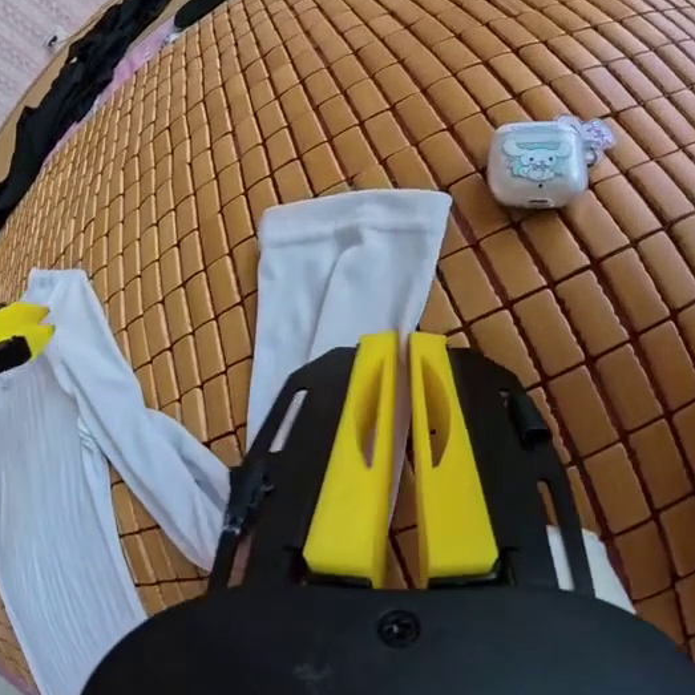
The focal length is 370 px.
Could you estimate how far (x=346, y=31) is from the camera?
0.25 meters

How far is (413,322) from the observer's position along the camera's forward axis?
6.75 inches

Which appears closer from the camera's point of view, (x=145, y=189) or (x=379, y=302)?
(x=379, y=302)

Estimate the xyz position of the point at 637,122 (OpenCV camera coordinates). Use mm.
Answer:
(153, -122, 138)

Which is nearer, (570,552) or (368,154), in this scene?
(570,552)

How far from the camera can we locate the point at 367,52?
0.749 feet

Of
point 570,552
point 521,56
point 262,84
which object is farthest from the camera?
point 262,84

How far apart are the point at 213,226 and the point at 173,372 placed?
10.4 cm

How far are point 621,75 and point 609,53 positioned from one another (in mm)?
22

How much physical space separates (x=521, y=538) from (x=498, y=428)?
1.05 inches

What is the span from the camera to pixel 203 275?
24.3cm

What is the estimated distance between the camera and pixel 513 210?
16.0 centimetres

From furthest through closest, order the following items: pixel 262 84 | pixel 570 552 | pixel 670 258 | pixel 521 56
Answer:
pixel 262 84
pixel 521 56
pixel 670 258
pixel 570 552

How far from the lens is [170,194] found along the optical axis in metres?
0.29

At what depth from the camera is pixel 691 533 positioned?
0.10m

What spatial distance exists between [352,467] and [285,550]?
22mm

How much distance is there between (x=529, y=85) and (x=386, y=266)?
14.2 centimetres

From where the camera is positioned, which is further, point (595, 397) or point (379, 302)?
point (379, 302)

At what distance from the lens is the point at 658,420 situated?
0.388ft

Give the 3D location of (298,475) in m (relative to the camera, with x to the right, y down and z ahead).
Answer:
(-0.011, 0.026, 0.075)

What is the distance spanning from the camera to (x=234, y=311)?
224mm

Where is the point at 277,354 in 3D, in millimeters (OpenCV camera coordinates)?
(-38, 4, 201)

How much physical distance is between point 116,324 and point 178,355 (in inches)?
3.63
